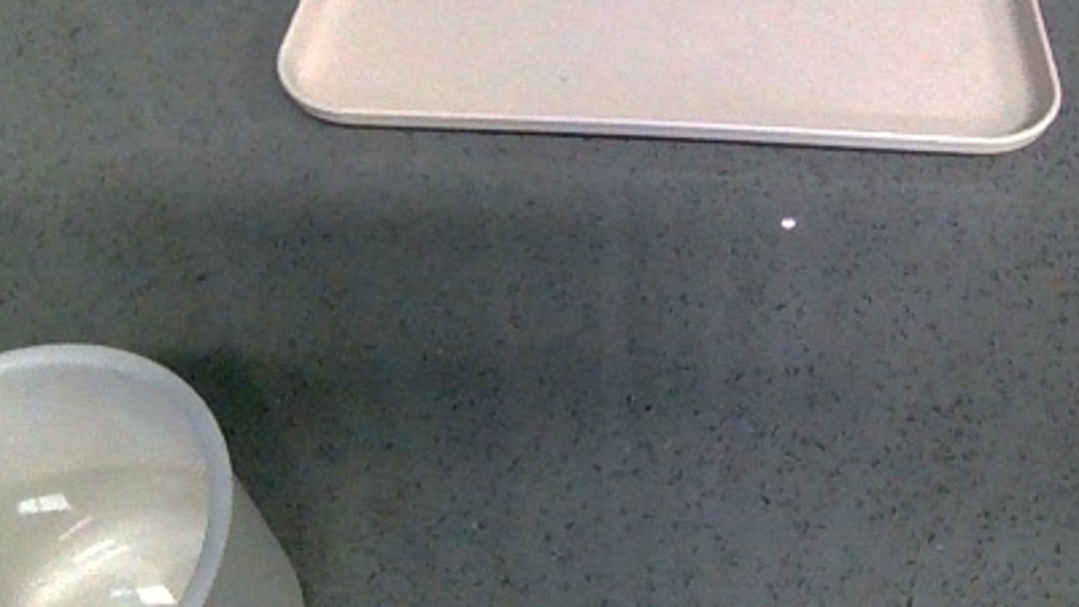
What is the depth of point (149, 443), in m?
0.23
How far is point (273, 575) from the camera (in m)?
0.30
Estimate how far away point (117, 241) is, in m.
0.38
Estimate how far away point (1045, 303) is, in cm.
36.8
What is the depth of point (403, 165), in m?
0.40
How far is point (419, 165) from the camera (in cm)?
40.4
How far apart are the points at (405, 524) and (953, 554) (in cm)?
16.3
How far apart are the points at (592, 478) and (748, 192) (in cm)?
12.7
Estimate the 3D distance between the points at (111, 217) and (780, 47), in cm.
27.4
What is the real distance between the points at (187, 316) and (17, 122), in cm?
12.9
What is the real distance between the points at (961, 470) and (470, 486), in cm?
15.2
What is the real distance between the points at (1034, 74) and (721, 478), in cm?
21.7
